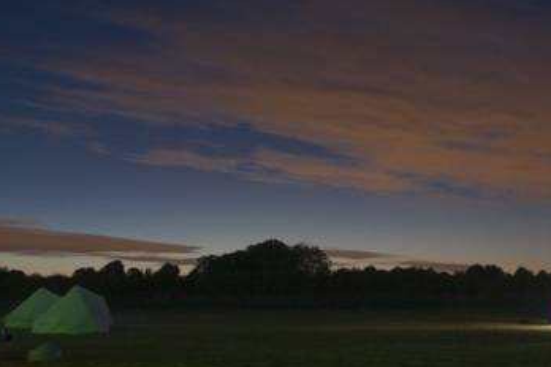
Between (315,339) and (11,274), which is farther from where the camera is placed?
(11,274)

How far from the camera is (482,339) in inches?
933

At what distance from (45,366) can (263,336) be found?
34.5 ft

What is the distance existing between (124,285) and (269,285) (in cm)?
1251

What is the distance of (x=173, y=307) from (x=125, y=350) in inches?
1413

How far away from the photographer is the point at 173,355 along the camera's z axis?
19174mm

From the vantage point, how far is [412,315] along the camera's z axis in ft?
143

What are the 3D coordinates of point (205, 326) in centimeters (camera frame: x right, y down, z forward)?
(-266, 543, 3275)

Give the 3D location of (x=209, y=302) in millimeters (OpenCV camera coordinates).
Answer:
(-4731, 8644, 62553)

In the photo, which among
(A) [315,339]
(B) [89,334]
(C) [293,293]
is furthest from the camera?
(C) [293,293]

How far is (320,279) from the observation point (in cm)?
7964

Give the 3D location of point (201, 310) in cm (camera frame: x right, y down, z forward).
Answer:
(-440, 765, 5194)

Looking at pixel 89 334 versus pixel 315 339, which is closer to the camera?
pixel 315 339

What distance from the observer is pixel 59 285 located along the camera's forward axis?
79.3m

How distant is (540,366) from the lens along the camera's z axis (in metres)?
15.8

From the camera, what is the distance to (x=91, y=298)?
3020 cm

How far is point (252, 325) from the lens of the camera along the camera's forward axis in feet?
112

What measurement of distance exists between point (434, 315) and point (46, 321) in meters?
20.7

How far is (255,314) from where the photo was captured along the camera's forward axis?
47.1 m

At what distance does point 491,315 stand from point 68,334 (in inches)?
863

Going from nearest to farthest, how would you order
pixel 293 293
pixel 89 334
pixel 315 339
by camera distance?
pixel 315 339
pixel 89 334
pixel 293 293

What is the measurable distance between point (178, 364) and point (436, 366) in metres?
4.85
